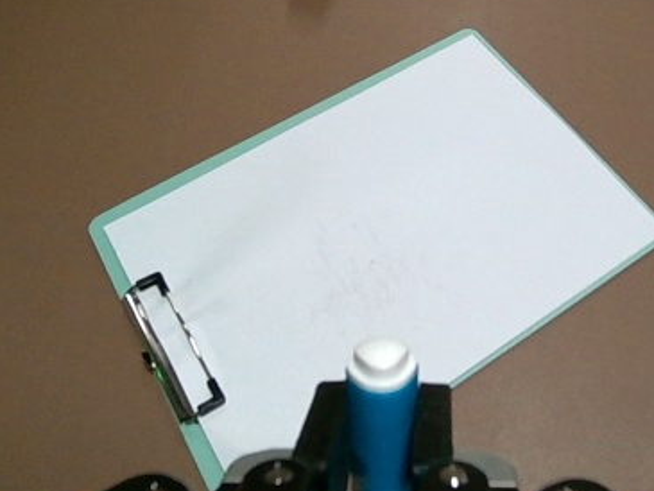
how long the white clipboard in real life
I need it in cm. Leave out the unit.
30.8
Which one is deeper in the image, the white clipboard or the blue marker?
white clipboard
